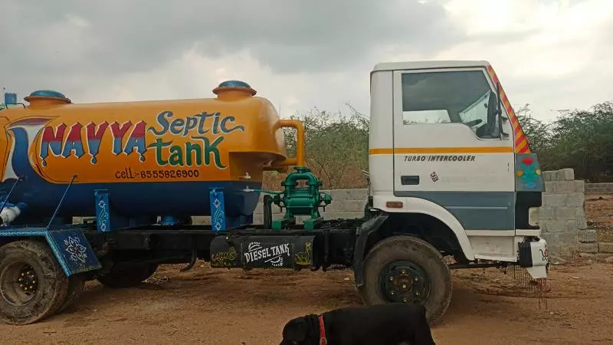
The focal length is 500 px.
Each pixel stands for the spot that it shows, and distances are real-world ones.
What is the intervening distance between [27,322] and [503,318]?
5.32 meters

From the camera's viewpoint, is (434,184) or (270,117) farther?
(270,117)

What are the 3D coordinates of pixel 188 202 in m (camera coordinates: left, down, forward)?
(1.44, 0.37, 6.16)

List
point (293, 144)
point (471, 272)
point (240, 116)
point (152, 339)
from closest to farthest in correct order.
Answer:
point (152, 339)
point (240, 116)
point (471, 272)
point (293, 144)

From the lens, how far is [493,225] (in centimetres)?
512

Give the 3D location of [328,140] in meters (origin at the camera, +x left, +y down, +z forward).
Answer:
(-0.54, -0.78, 12.42)

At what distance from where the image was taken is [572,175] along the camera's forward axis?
8.73 meters

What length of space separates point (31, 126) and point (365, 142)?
8229mm

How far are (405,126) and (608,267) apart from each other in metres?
5.15

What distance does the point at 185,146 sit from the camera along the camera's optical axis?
590cm

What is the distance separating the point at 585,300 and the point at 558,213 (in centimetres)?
291

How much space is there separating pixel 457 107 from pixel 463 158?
0.53 meters

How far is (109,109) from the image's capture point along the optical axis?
6.26 metres

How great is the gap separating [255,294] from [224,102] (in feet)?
8.57

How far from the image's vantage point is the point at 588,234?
8.76 meters

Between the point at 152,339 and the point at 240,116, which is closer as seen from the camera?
the point at 152,339

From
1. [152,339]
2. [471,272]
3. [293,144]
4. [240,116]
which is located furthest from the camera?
[293,144]

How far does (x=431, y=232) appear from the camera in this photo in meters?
5.63

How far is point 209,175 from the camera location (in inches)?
231

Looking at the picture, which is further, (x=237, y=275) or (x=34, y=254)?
(x=237, y=275)

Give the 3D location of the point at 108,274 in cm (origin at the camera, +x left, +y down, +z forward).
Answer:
(291, 150, 742)

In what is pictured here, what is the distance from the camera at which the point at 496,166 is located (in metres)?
5.08

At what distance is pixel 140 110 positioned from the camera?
620cm
